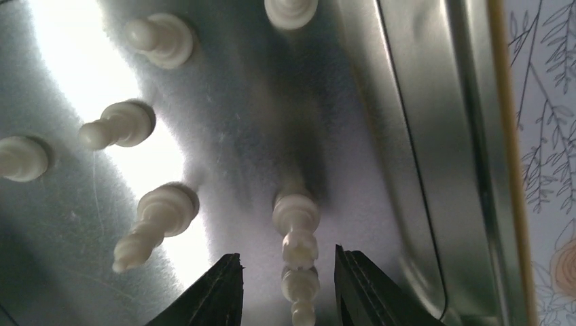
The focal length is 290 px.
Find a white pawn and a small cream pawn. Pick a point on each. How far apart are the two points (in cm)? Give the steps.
White pawn: at (159, 34), depth ≈ 7.9 cm
Small cream pawn: at (22, 154), depth ≈ 9.7 cm
Offset in the image plane ≈ 6.3 cm
Depth offset = 9.7 - 7.9 = 1.8 cm
Distance = √(offset in the image plane² + depth offset²) = √(6.3² + 1.8²) = 6.6 cm
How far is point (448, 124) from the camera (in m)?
0.110
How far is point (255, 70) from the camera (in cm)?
9.8
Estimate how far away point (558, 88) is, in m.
0.107
